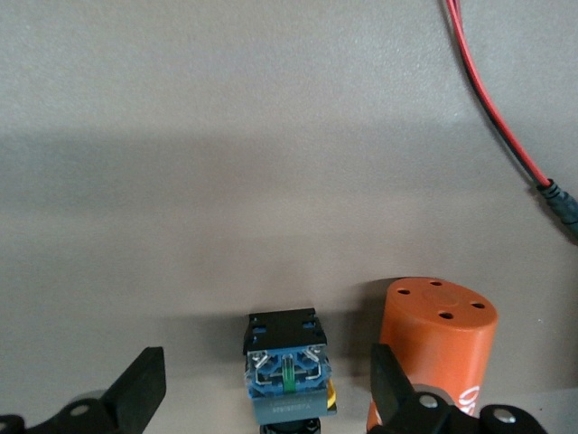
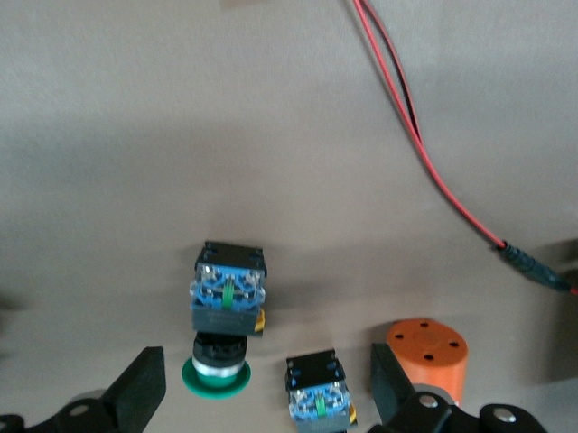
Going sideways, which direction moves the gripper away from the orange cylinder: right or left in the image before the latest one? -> left
